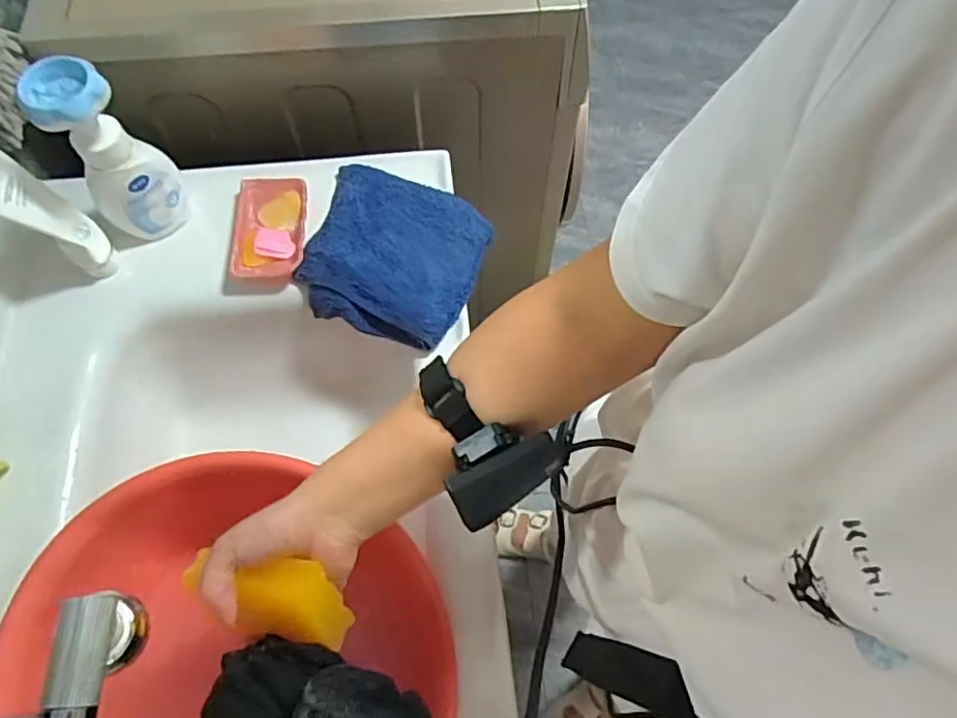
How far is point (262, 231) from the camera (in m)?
0.674
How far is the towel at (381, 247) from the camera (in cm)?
67.4
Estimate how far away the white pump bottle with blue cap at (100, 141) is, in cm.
61.7
